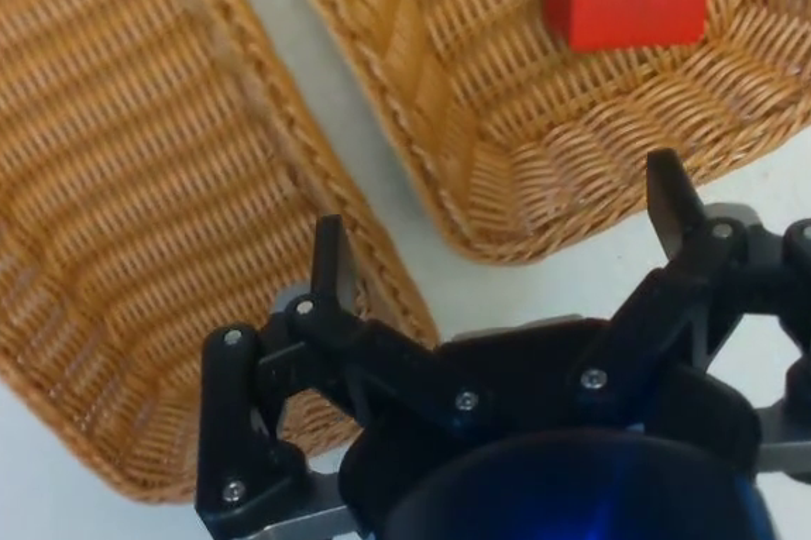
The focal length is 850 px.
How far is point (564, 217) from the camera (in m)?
0.375
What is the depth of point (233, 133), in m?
0.404
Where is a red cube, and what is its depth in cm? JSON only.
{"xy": [628, 3], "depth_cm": 31.7}
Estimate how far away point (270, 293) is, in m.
0.454
